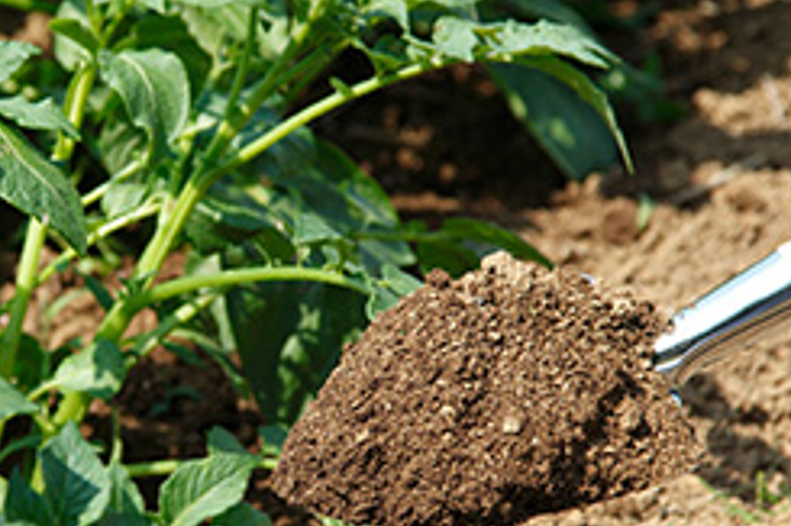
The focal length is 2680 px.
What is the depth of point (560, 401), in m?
0.807
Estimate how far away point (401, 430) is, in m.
0.808
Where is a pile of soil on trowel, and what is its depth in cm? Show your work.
Position in the image: (489, 408)
Endpoints: (279, 456), (660, 375)
Size in the image = √((660 - 279)² + (456 - 375)²) = 390 px
Physical size ≈ 11.8 cm
Distance from the camera = focal length · physical size / size in the image = 2680 · 11.8 / 390 = 81.1 cm
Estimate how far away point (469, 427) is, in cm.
80.9
